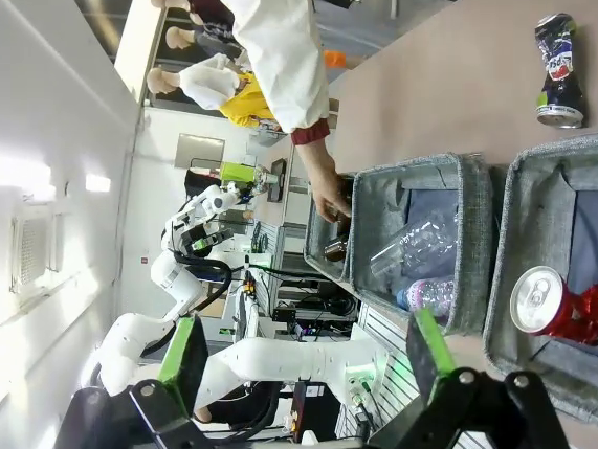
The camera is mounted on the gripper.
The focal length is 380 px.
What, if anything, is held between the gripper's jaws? nothing
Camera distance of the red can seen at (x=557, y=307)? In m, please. About 0.2 meters
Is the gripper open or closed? The gripper is open.
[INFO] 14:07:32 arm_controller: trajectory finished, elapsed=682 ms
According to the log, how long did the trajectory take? 682 ms
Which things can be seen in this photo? cans, bottles, fabric baskets, a table, robot arms, mannequins, a person's arm
